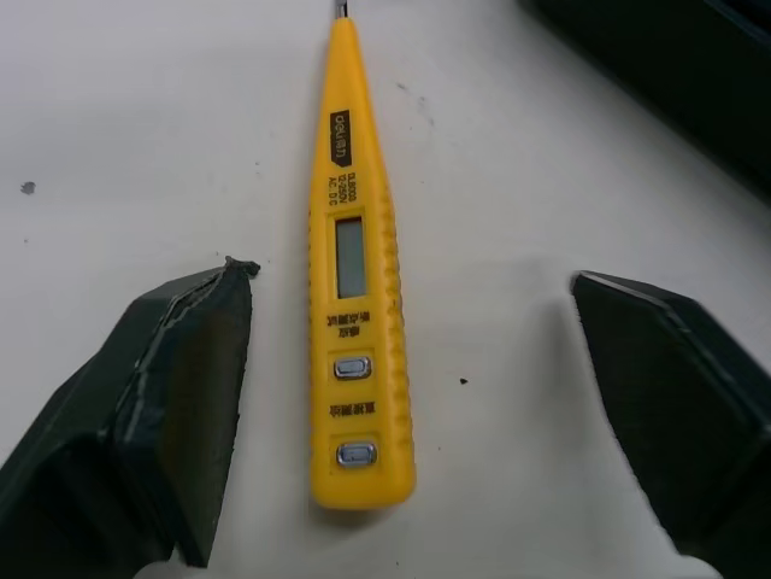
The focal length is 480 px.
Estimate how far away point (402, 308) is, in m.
0.10
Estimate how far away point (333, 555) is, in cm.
8.6
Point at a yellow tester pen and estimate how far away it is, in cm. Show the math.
Pixel: (354, 278)
Edge pixels: (310, 255), (396, 255)
Size in the image = 396 - 310 = 86 px
Real size ≈ 1.8 cm
Distance = focal length · real size / size in the image = 480 · 1.8 / 86 = 10.0 cm
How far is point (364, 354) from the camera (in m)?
0.09
